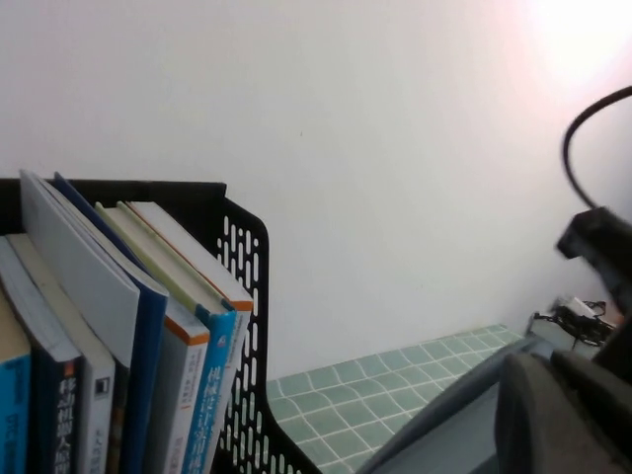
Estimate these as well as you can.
Question: Give me the range from the camera to point (x=18, y=151). Answer in a sentence.
Answer: The estimated depth of point (x=18, y=151) from the camera is 50.6 cm.

Question: Can you tell how far point (x=106, y=346) is from the camera? Answer in a sentence.
Answer: Seen from the camera, point (x=106, y=346) lies at a depth of 35.5 cm.

Question: Find the depth of point (x=136, y=279). Answer in a sentence.
Answer: In this image, the depth of point (x=136, y=279) is roughly 33.4 cm.

Question: Point (x=227, y=310) and point (x=362, y=238): which of them is farther from the lens? Answer in a sentence.
Answer: Comparing how far point (x=227, y=310) and point (x=362, y=238) are from the camera, the farther is point (x=362, y=238).

Question: How far back from the lens is point (x=444, y=75)? Answer in a sentence.
Answer: From the lens, point (x=444, y=75) is about 77.7 cm away.

Question: What distance is point (x=525, y=323) from the camera at? Answer in a sentence.
Answer: From where the picture was taken, point (x=525, y=323) is about 119.8 cm away.

